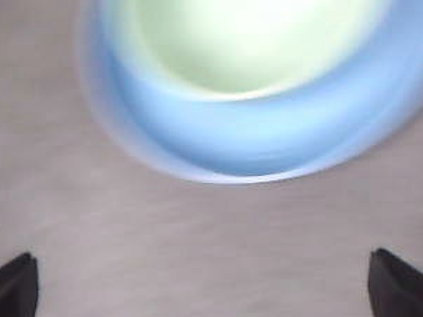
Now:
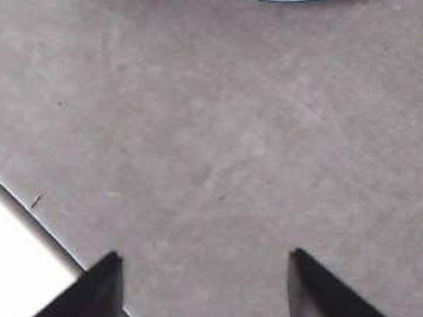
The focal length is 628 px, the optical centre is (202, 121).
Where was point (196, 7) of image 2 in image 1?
out of view
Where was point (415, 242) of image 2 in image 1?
[195, 256]
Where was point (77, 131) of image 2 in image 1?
out of view
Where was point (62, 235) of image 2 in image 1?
out of view
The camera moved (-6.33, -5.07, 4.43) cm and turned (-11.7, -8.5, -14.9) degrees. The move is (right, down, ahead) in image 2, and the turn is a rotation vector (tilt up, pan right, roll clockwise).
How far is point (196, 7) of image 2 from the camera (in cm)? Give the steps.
Same point in image 1: out of view, so can't triangulate
Depth ≈ 36.2 cm
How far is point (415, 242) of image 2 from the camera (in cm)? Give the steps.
Same point in image 1: (195, 256)
Lens distortion: small
Corrected for the turn = (195, 256) rotated by (11.7, 8.5, 14.9) degrees = (269, 133)
Disparity in x = 269 − 415 = -146 px
Pixels from centre = 269 − 202 = 67 px
Depth = (focal length × move right − pixels from centre × move ahead) ÷ disparity = (628 × (-6.33) − 67 × 4.43) ÷ (-146) = (-3975.24 − 296.81) ÷ (-146) = -4272.05 ÷ (-146) = 29.3 cm
